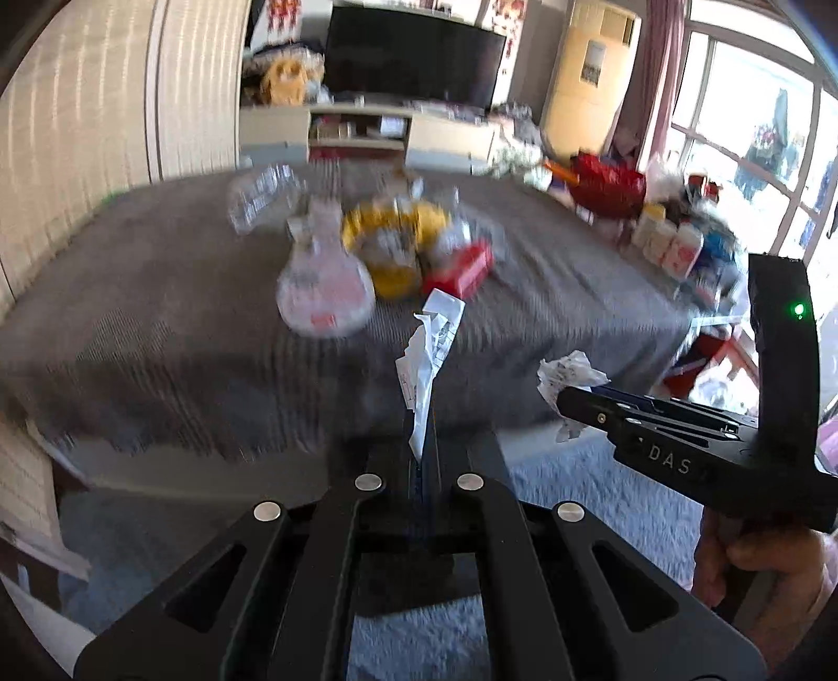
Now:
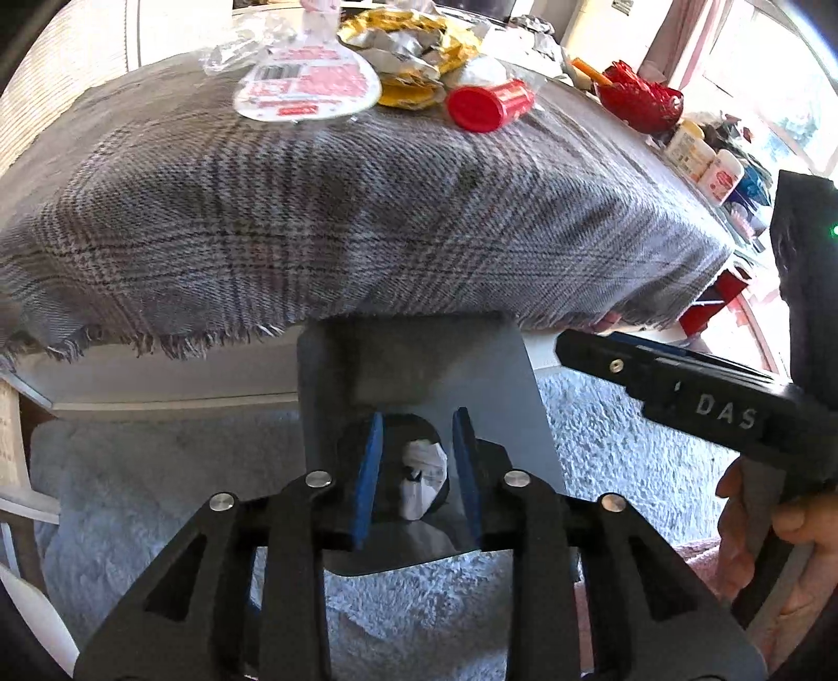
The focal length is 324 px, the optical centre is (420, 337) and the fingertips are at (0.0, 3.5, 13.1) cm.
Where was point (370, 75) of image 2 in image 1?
[366, 278]
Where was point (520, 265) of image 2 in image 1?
[486, 394]
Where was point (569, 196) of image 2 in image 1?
[513, 347]
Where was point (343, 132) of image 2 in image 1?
[353, 328]
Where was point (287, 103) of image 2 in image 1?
[315, 312]
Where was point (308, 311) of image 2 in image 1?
[334, 434]
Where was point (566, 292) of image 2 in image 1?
[531, 402]
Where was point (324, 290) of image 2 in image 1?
[346, 421]
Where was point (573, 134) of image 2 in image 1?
[529, 276]
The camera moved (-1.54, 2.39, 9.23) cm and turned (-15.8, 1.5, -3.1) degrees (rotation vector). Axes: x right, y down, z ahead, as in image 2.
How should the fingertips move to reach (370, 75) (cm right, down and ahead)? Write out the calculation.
In image 1: (366, 278)
Lens distortion: too large to triangulate
Depth ≈ 11.8 cm
Right of the camera ≈ -2.5 cm
Down from the camera ≈ -12.9 cm
Offset = (right, down, depth) − fingertips = (-2.5, -12.9, 11.8) − (0.0, 3.5, 13.1) = (-2.5, -16.4, -1.3) cm
Between the fingers? no
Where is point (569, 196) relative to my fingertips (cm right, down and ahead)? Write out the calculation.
In image 1: (513, 347)
Lens distortion: too large to triangulate
Depth ≈ 16.2 cm
Right of the camera ≈ 8.7 cm
Down from the camera ≈ -8.3 cm
Offset = (right, down, depth) − fingertips = (8.7, -8.3, 16.2) − (0.0, 3.5, 13.1) = (8.7, -11.8, 3.1) cm
Between the fingers? no
